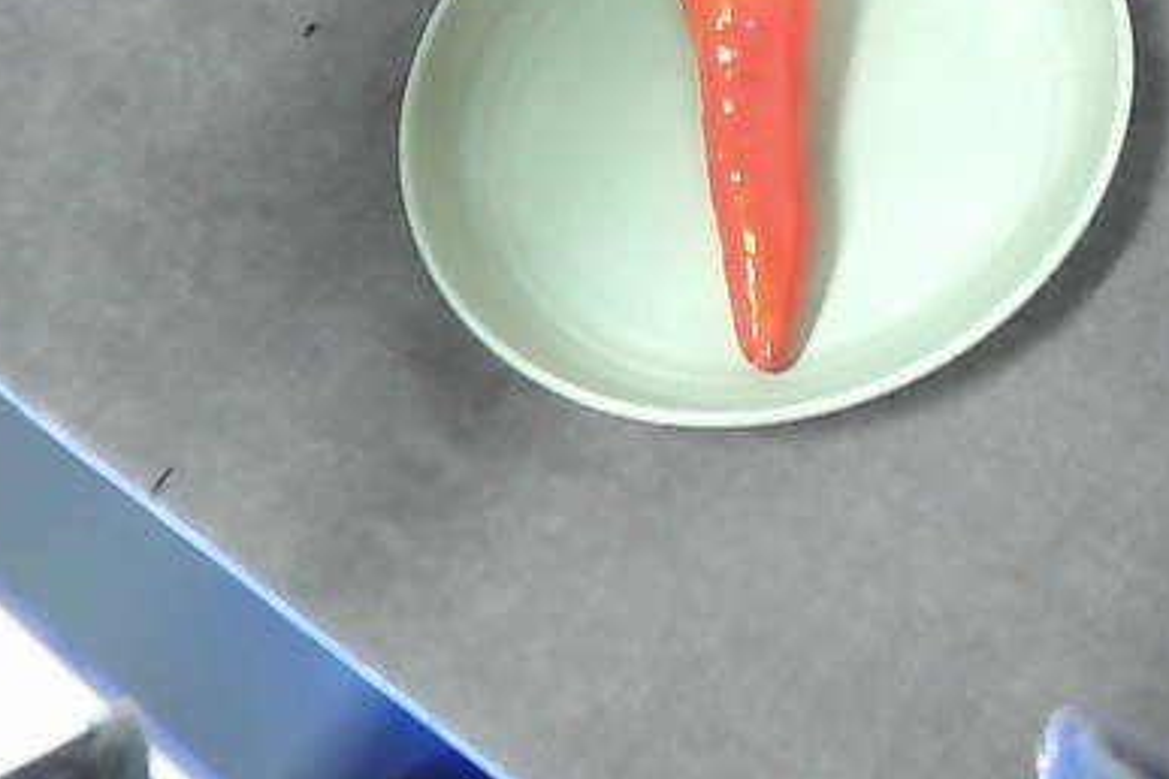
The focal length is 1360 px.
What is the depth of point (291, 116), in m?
0.438
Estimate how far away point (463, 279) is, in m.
0.385
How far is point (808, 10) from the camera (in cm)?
37.3
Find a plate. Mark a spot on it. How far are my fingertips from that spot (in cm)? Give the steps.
Where the fingertips would meet: pixel (603, 750), depth ≈ 13.4 cm
Plate: pixel (974, 104), depth ≈ 37.8 cm
Ahead = object depth - fingertip depth = 37.8 - 13.4 = 24.4 cm
Right of the fingertips ≈ 10.3 cm
Down from the fingertips ≈ -13.2 cm
Total distance = √(ahead² + right² + down²) = √(24.4² + 10.3² + (-13.2)²) = 29.6 cm
